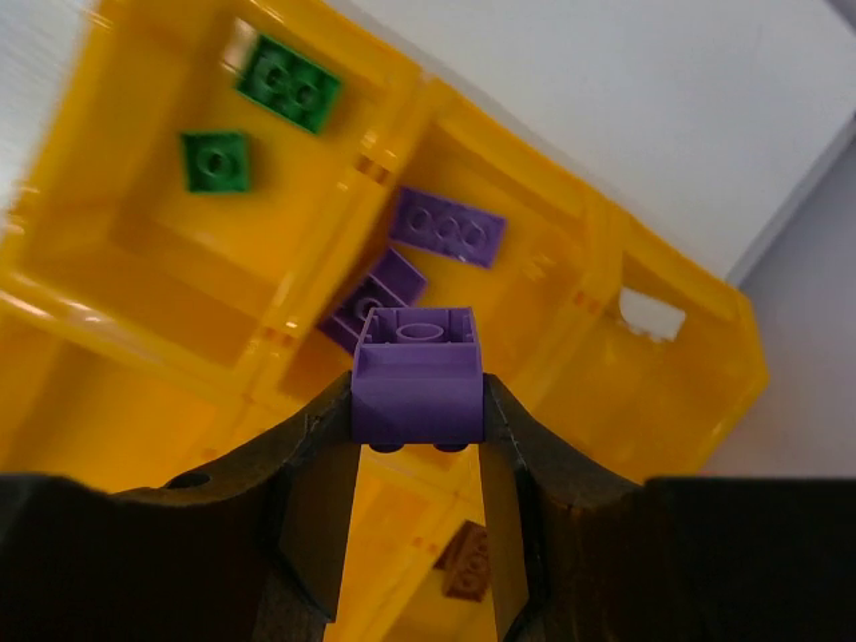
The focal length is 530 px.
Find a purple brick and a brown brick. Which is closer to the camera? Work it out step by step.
Purple brick: pixel (417, 376), depth ~ 12.8 cm
Brown brick: pixel (468, 563), depth ~ 37.4 cm
Depths: 12.8 < 37.4
Closer to the camera: purple brick
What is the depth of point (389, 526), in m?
0.315
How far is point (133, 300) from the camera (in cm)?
25.2
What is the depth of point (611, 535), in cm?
4.1
